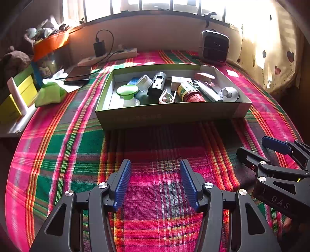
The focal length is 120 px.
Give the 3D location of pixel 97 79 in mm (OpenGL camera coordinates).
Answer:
(-154, 141, -275)

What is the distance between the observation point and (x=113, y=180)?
0.082 metres

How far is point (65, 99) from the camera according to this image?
226mm

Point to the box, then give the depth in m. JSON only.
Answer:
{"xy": [166, 116], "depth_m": 0.151}

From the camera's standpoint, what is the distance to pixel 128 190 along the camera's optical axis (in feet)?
0.359

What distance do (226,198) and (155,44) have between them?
0.621m

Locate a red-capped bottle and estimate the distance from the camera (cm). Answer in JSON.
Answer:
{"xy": [190, 92], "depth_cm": 16.3}

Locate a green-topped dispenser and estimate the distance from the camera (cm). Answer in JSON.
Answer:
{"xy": [128, 94], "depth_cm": 15.8}

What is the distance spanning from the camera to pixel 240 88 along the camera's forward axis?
0.251 meters

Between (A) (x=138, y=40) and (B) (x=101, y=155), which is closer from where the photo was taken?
(B) (x=101, y=155)

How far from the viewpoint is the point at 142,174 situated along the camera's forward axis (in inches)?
4.79

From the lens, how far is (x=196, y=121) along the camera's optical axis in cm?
16.6

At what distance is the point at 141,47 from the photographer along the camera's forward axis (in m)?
0.475

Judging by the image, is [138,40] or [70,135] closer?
[70,135]

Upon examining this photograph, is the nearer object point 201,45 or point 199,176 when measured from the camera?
point 199,176

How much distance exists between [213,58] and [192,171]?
441 millimetres

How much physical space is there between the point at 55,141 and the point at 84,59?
45.9 centimetres

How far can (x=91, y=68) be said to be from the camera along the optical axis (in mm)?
330

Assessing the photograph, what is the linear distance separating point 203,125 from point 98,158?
0.151m

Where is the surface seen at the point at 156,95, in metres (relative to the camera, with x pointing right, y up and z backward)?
(0.003, 0.062, -0.197)
